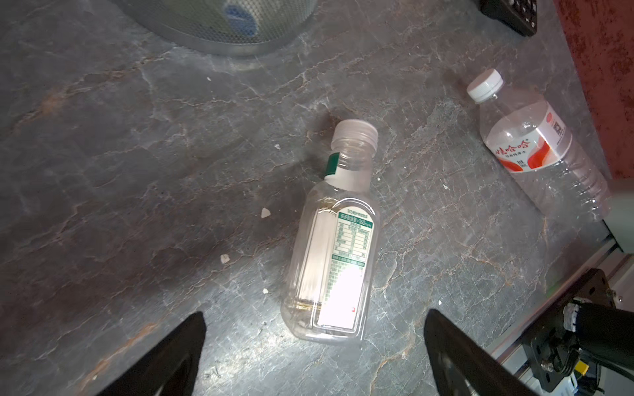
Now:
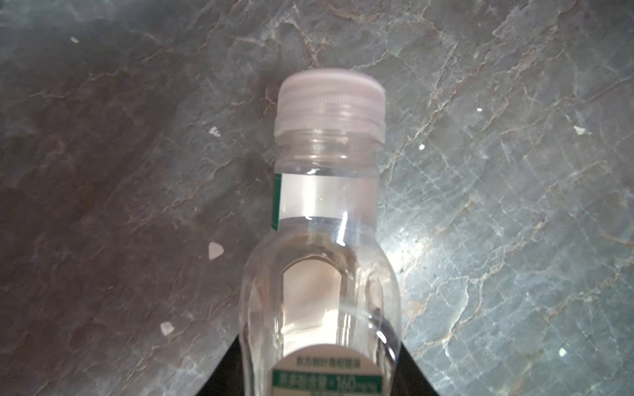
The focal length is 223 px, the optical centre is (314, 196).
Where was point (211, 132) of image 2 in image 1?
[275, 146]
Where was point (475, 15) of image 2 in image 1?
[404, 125]
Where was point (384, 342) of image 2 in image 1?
moved
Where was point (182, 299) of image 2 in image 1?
[239, 240]
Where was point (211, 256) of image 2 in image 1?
[262, 216]
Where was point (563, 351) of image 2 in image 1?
[440, 302]
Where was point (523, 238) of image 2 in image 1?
[422, 235]
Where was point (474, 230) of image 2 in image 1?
[400, 227]
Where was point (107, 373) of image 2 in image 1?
[174, 286]
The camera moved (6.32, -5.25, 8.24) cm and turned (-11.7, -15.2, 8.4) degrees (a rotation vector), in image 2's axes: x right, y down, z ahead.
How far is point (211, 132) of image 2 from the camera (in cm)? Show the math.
Same point in image 1: (275, 146)
Lens distortion: small
Corrected for the turn = (275, 146) rotated by (11.7, 15.2, -8.4) degrees = (323, 99)
Shift in x = 323 - 211 = 112 px
Pixels from centre = 323 - 314 = 9 px
Depth = (focal length × move right - pixels from centre × move ahead) / shift = (223 × 6.32 - 9 × 8.24) / 112 = (1409.36 - 74.16) / 112 = 1335.2 / 112 = 11.9 cm
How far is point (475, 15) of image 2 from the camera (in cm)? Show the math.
Same point in image 1: (404, 125)
Lens distortion: small, but non-square pixels can throw off triangulation
Depth by eye ≈ 12.2 cm
